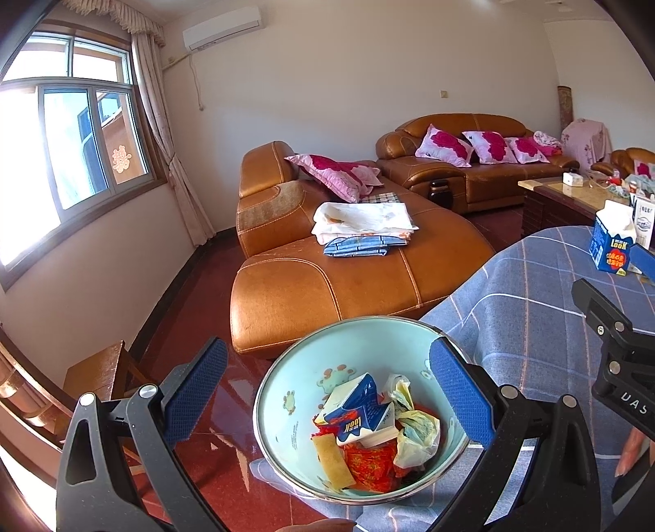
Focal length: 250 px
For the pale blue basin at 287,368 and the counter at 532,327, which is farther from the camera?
The pale blue basin.
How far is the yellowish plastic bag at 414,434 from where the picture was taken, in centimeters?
24.6 cm.
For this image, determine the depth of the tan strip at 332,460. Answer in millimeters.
252 mm.
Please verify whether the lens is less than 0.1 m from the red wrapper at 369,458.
Nope.
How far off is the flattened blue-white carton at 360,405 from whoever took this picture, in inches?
11.1 in.
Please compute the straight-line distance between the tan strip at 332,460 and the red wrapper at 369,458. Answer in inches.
1.9 in.
